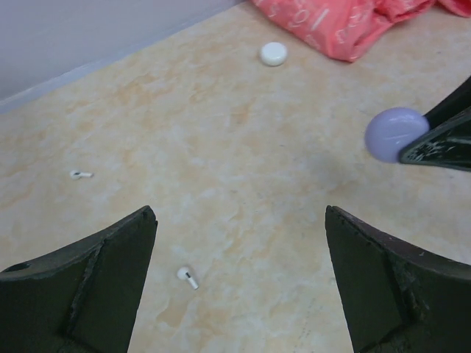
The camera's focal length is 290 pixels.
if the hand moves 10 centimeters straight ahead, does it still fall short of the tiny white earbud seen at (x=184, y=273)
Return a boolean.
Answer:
False
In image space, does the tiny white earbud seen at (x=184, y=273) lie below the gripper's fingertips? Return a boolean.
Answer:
True
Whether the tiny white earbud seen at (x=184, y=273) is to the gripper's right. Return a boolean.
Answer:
False
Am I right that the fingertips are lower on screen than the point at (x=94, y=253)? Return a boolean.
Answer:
False
